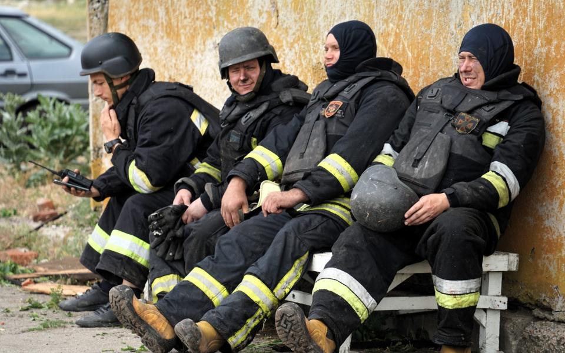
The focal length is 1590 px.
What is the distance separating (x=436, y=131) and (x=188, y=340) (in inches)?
64.0

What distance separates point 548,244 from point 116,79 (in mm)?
4140

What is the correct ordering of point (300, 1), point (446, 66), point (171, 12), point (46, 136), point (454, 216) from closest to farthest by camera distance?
1. point (454, 216)
2. point (446, 66)
3. point (300, 1)
4. point (171, 12)
5. point (46, 136)

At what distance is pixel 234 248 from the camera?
837 cm

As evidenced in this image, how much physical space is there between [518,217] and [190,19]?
6.24 metres

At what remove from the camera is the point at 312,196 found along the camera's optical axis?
825 cm

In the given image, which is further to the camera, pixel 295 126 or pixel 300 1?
pixel 300 1

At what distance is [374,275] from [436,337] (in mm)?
426

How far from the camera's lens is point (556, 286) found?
7.81 m

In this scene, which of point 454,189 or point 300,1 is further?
point 300,1

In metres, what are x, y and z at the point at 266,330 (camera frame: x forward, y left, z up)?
(9.84, 0.10, -0.95)

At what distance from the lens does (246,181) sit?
9.07 m

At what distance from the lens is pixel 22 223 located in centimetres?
1637

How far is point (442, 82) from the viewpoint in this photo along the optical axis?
8.27 metres

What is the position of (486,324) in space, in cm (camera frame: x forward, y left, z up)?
(788, -101, -73)

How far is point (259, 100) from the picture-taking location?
9883mm

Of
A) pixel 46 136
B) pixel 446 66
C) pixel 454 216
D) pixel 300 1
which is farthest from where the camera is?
pixel 46 136

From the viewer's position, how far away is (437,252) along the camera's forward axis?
7.26 meters

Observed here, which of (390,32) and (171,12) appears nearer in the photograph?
(390,32)

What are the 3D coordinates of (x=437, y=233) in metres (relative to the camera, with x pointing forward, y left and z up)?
(7.24, -0.70, -0.26)

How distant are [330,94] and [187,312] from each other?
1629 mm

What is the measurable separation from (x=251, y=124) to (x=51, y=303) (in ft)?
7.84

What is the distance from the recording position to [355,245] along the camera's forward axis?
7.55m
